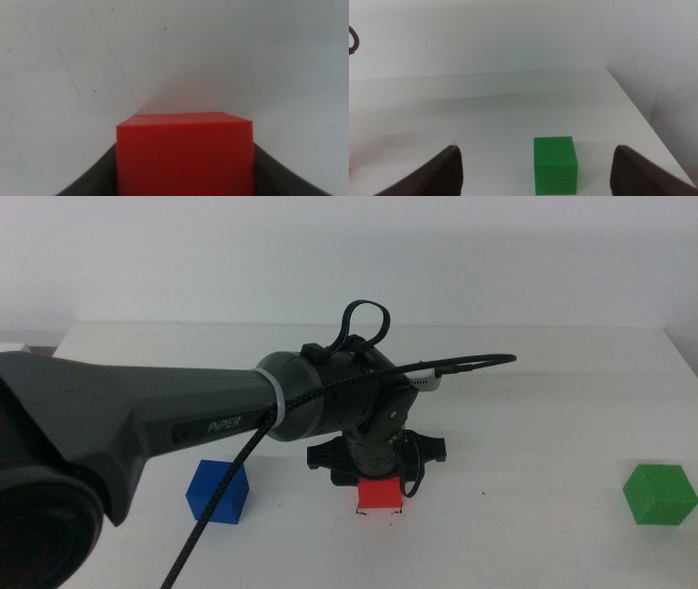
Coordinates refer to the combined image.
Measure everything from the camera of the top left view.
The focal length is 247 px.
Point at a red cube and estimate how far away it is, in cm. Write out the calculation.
Pixel: (185, 152)
Endpoints: (116, 154), (253, 154)
Apparent size = 253 − 116 = 137 px
Real size ≈ 5.4 cm
Distance from the camera = focal length × real size / apparent size = 247 × 5.4 / 137 = 9.7 cm
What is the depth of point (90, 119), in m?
0.140
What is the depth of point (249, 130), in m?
0.103
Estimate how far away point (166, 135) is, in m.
0.094
